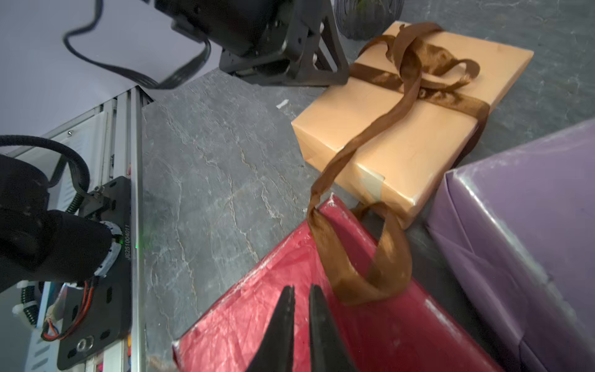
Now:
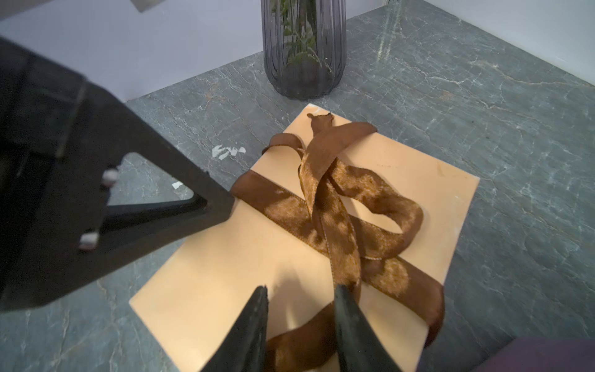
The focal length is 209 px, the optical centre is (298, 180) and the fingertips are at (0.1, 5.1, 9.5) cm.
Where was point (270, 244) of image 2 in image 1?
[375, 95]
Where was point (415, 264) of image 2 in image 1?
[470, 95]
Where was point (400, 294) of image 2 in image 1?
[458, 107]
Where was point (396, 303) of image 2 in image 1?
[455, 110]
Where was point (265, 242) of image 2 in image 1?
[372, 94]
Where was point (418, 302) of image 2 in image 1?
[471, 110]
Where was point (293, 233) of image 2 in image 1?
[388, 88]
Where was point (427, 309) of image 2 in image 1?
[477, 113]
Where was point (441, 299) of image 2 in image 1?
[487, 110]
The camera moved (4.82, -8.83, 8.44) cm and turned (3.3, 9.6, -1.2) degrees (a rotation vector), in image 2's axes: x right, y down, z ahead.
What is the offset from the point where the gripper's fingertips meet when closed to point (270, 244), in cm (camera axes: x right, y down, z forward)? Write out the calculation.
Same point in image 1: (375, 95)
Lens distortion: small, but non-square pixels can throw off triangulation
Depth by eye ≈ 11.0 cm
Right of the camera ≈ -1.5 cm
Down from the camera ≈ 3.1 cm
Offset = (right, down, depth) - fingertips = (-1.5, 3.1, 11.0) - (0.1, 5.1, 9.5) = (-1.6, -2.0, 1.5) cm
If I closed now, would that point be between the fingertips? no
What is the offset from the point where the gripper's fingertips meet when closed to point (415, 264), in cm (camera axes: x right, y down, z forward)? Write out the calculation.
Same point in image 1: (470, 95)
Lens distortion: small, but non-square pixels can throw off triangulation
Depth by eye ≈ 10.1 cm
Right of the camera ≈ 5.6 cm
Down from the camera ≈ 3.8 cm
Offset = (right, down, depth) - fingertips = (5.6, 3.8, 10.1) - (0.1, 5.1, 9.5) = (5.5, -1.3, 0.6) cm
If I closed now, would that point be between the fingertips? no
